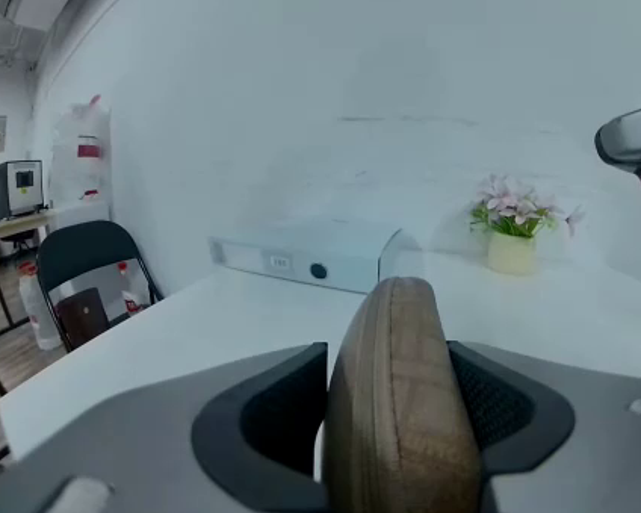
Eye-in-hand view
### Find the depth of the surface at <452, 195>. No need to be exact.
Around 44 cm

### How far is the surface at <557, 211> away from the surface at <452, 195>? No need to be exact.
Around 22 cm

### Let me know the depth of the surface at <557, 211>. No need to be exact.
Around 26 cm

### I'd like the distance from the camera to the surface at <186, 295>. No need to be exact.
Around 35 cm

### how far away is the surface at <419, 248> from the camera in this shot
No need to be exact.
Around 50 cm

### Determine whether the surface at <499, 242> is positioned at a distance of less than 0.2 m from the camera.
No

